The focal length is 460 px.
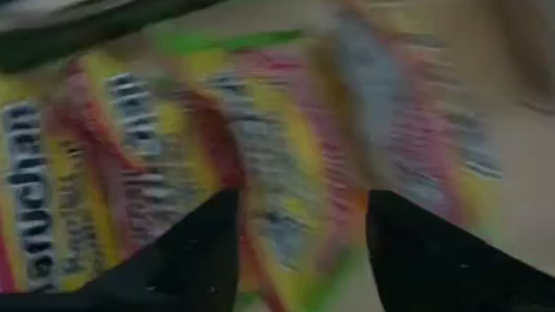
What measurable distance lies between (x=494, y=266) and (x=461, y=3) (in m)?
0.25

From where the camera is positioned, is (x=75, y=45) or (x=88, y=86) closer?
(x=88, y=86)

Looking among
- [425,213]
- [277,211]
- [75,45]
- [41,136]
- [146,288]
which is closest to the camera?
[146,288]

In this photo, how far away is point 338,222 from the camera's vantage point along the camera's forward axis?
19.2 centimetres

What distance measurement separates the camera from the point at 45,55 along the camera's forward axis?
24.5 centimetres

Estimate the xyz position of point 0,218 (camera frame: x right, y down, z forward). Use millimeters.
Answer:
(-86, 19, 141)

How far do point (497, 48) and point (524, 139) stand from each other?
0.191 feet

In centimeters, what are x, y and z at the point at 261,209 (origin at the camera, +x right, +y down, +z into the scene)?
(-0.6, 2.0, 17.3)

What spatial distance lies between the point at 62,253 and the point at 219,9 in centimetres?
16.7

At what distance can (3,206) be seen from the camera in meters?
0.14

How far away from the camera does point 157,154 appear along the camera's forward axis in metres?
0.16

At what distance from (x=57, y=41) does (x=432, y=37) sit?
21.8cm

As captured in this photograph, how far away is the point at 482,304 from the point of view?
6.2cm

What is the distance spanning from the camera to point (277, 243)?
0.17 meters

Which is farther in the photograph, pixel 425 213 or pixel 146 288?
pixel 425 213

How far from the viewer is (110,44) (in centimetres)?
25.0

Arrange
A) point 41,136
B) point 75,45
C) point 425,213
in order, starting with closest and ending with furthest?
point 425,213 → point 41,136 → point 75,45

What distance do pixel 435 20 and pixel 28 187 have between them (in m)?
0.24

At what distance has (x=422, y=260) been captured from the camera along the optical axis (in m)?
0.08

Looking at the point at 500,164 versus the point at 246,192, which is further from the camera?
the point at 500,164

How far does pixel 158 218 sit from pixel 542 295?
0.12 metres

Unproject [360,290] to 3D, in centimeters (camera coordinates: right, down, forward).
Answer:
(4.7, 7.5, 26.2)

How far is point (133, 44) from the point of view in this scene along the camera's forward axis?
25.2 cm
